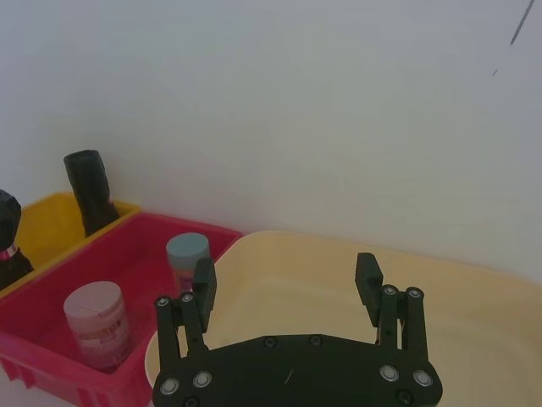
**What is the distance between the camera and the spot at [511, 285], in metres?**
0.347 m

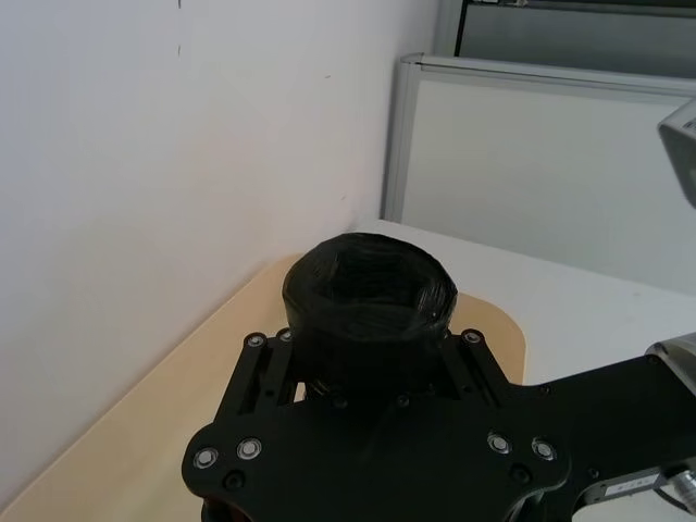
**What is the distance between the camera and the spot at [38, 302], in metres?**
0.228 m

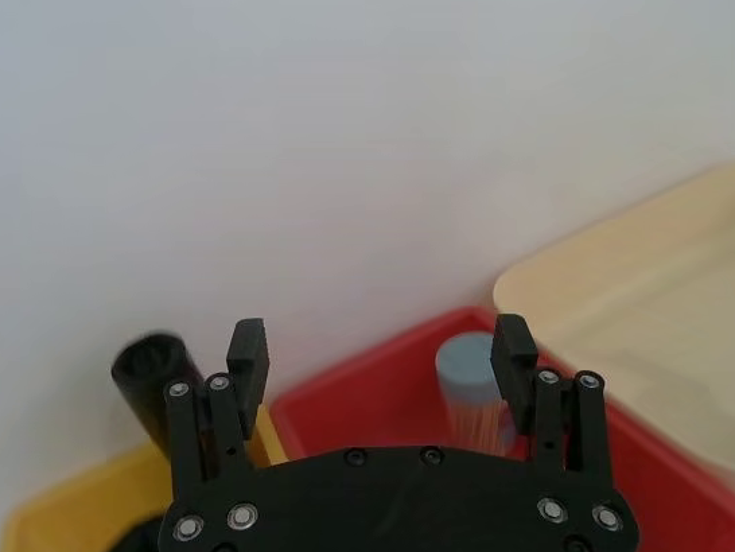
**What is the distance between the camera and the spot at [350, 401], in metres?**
0.406 m

